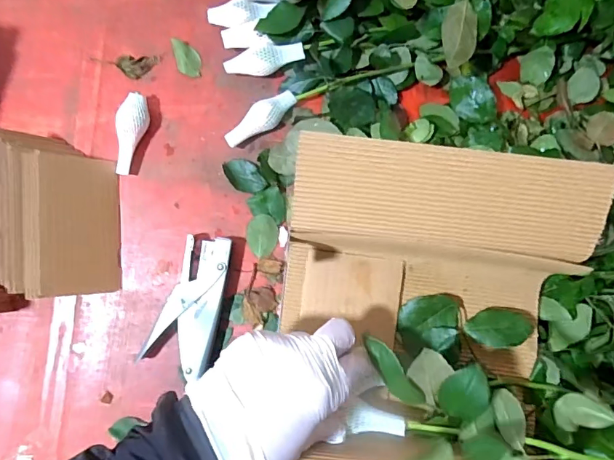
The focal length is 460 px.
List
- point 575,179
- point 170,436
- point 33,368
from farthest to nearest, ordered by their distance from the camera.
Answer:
point 33,368, point 575,179, point 170,436

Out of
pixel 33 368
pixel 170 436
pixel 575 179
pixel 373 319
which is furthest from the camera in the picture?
pixel 33 368

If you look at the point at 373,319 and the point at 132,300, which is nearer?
the point at 373,319

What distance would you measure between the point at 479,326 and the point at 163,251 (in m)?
0.328

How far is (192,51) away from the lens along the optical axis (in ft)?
1.665

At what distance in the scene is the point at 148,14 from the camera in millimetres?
512

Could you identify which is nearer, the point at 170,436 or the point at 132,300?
the point at 170,436

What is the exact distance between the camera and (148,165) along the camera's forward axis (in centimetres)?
50.0

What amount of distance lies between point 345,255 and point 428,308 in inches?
3.16

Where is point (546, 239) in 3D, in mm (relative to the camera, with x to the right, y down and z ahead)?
(166, 7, 315)

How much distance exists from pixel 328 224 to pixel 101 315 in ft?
1.001

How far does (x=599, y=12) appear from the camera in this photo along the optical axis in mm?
476

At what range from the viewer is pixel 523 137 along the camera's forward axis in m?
0.498

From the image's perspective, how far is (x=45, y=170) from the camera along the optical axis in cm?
44.1

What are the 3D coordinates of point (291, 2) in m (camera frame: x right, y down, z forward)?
(-0.016, -0.235, 0.471)

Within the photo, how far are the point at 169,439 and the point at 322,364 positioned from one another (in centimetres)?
9.7

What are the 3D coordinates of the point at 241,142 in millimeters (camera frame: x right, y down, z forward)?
(-70, -94, 491)

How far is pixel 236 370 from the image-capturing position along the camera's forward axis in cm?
28.6

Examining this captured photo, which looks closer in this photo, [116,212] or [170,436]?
[170,436]

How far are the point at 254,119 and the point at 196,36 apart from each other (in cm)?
12.4

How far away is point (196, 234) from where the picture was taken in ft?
1.611

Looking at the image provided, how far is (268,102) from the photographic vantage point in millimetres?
485

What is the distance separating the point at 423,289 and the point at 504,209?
107mm
